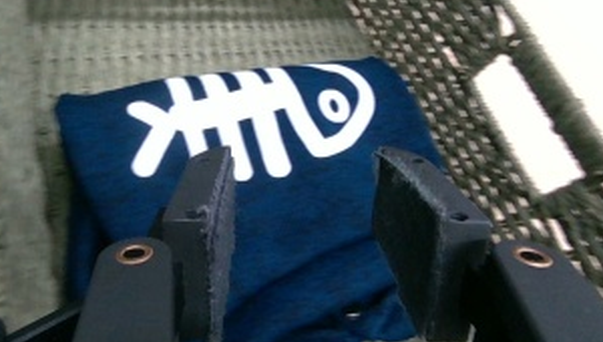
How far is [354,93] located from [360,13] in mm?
133

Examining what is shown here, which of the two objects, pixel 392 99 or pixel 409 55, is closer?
pixel 392 99

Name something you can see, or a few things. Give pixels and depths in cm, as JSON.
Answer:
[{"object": "cloth", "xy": [284, 246], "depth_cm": 21.0}]

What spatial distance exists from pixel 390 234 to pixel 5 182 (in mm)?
113

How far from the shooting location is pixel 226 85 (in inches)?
9.15

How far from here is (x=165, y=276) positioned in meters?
0.063

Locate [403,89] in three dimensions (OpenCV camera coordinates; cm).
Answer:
(6.5, -5.3, 28.7)

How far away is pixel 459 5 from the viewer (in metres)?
0.277

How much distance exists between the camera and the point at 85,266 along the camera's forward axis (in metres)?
0.190

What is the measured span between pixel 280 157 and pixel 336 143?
0.115 feet

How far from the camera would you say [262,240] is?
0.208 m

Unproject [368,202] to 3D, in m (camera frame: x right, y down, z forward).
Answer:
(0.035, 0.016, 0.234)

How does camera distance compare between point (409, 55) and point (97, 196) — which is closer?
point (97, 196)

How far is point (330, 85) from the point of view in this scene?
264mm

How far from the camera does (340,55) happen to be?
0.352 metres

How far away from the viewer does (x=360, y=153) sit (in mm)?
250

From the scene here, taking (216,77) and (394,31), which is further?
(394,31)

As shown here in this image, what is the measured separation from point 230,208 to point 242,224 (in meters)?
0.111
